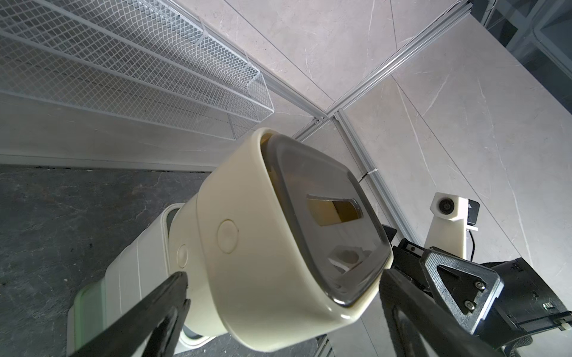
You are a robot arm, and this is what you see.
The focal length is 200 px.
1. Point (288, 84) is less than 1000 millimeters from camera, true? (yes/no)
yes
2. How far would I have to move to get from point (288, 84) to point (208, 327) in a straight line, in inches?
Around 21.9 inches.
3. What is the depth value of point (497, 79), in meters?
It's 0.569 meters away.
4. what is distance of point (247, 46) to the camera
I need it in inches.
Somewhere near 17.0 inches.
